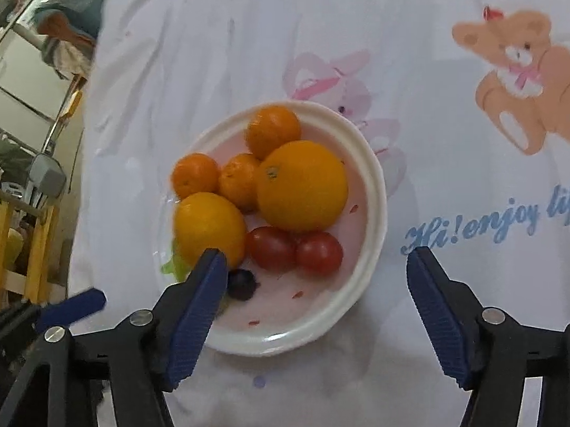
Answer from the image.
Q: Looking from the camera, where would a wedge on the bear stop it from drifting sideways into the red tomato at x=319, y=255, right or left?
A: left
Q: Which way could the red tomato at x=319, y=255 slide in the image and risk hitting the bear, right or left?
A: right
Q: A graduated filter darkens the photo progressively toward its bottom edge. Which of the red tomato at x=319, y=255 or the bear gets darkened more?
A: the red tomato
